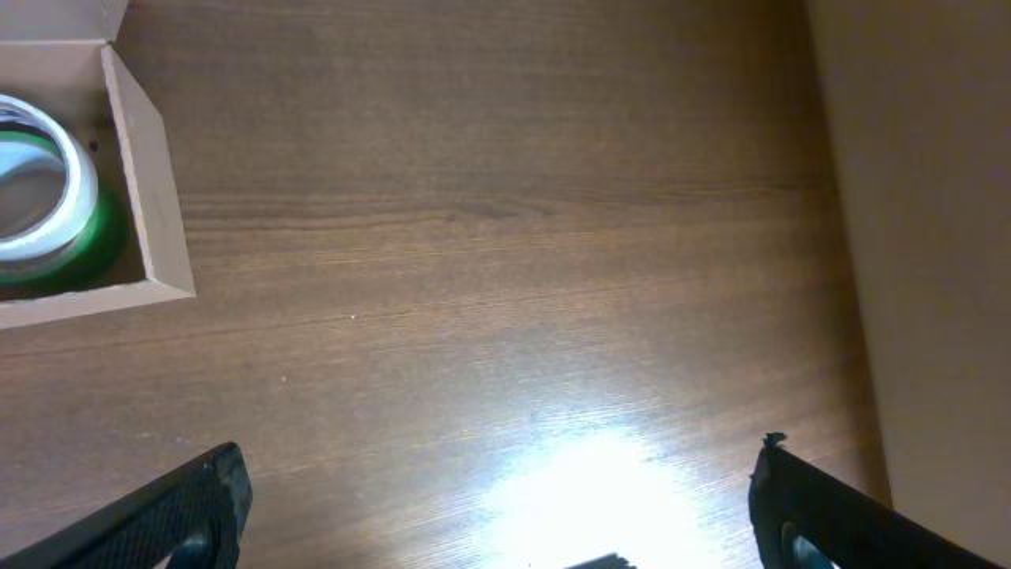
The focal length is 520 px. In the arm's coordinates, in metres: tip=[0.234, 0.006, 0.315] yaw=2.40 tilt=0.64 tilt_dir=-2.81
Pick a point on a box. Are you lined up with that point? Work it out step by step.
Box: at (65, 71)
Going straight down, the gripper lands at: (361, 375)
Error right in the picture ≈ -0.182 m
Error up in the picture ≈ 0.181 m
Picture right, in the arm's axes = (cos(yaw), sin(yaw)) = (cos(2.40), sin(2.40)) = (-0.737, 0.675)
Picture up, in the arm's axes = (-sin(yaw), cos(yaw)) = (-0.675, -0.737)
Move = error right · picture right + error up · picture up = -0.182 · (-0.737, 0.675) + 0.181 · (-0.675, -0.737) = (0.012, -0.256) m
Target = tip + move = (0.234, 0.006) + (0.012, -0.256) = (0.246, -0.250) m
Distance to move = √(0.012² + (-0.256)²) = 0.256 m
Lined up (within 0.02 m)? 0.256 ≥ 0.02, so no
